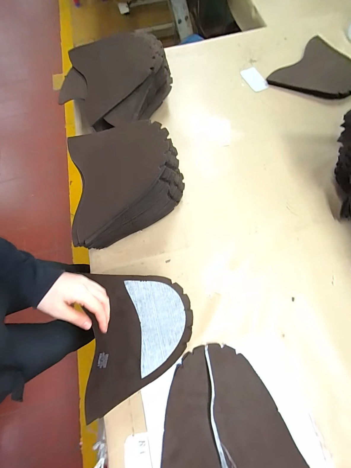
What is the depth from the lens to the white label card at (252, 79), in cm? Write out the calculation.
Edge pixels: (245, 69), (263, 90)
Actual size parallel to the image plane ≈ 8.8 cm
Size in pixels = √((263 − 245)² + (90 − 69)²) = 28 px
Focal length ≈ 220 px
Distance from the camera = focal length × actual size ÷ size in pixels = 220 × 8.8 ÷ 28 = 69.1 cm
